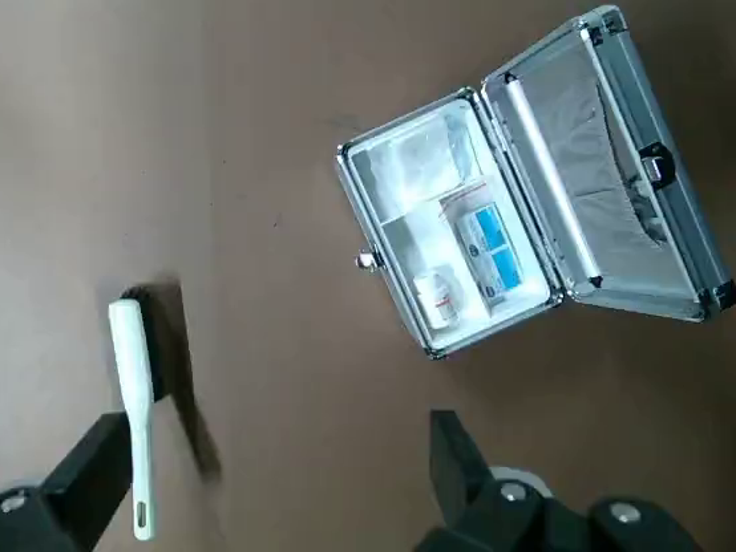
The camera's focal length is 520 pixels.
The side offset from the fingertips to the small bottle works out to 13.7 centimetres right.
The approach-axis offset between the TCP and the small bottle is 39.5 centimetres.
